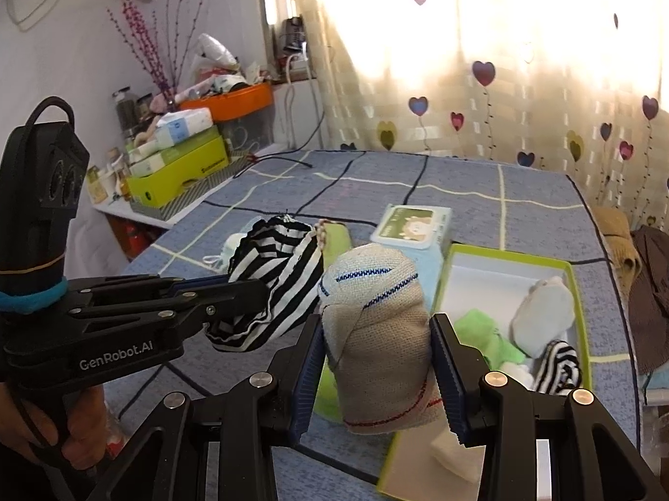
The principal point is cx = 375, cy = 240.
<question>how far is the beige sock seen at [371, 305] from the camera along each axis (x right, y down, z forward)? give three numbers in millimetres.</question>
<answer>(-1, 22, 107)</answer>
